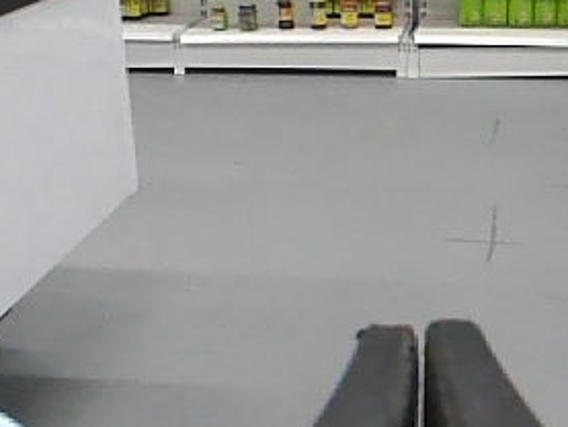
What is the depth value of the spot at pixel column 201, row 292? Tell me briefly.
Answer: Maybe 2.32 m.
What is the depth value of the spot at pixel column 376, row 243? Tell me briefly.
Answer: Maybe 2.50 m.
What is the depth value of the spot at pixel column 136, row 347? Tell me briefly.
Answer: Maybe 2.11 m.
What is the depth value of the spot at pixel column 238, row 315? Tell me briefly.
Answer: Maybe 2.20 m.
